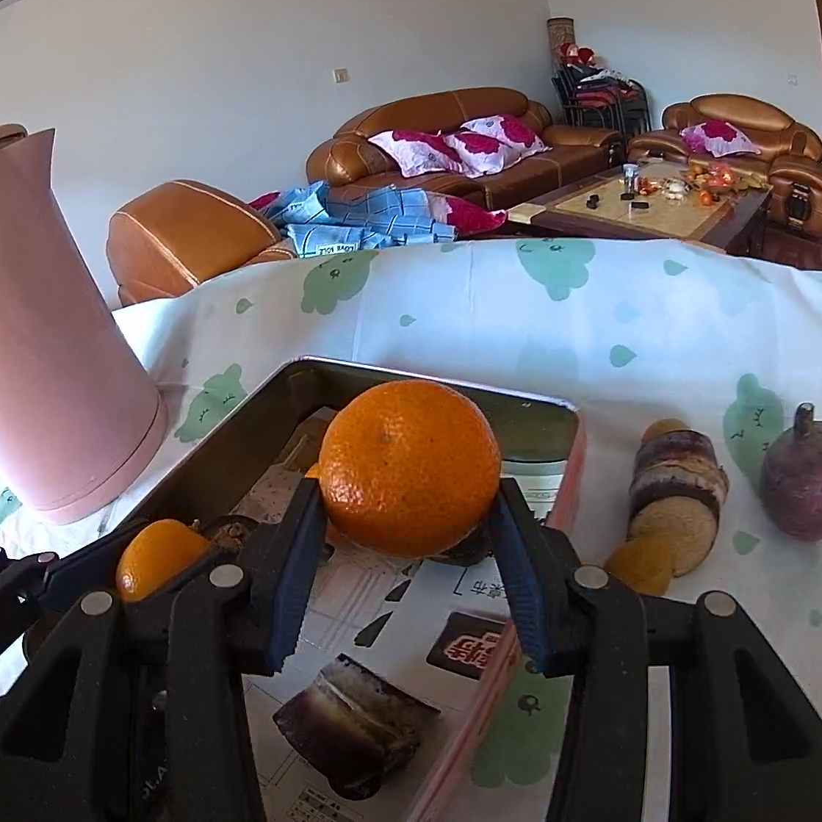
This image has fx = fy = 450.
Checking the tangerine at pixel (408, 462) against the small brownish-yellow fruit at pixel (641, 561), the one with less depth is the tangerine.
Width-wise, the tangerine at pixel (408, 462) comes in at 44 millimeters.
